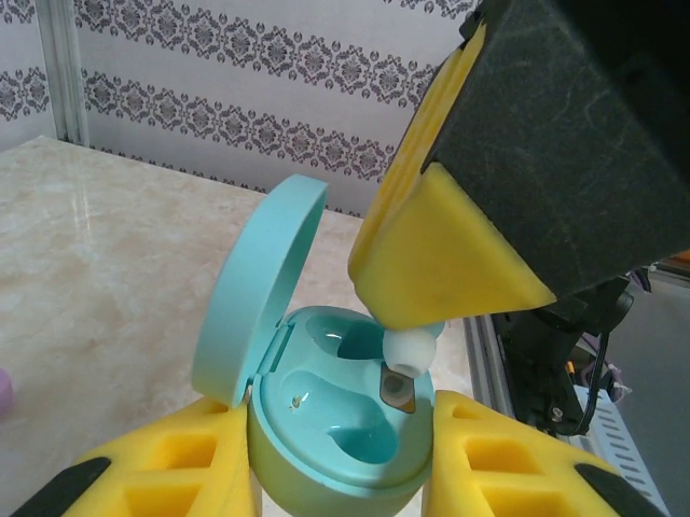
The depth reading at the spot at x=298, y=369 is 3.4 in.
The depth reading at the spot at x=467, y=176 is 2.8 in.
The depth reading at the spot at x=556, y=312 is 16.5 in.
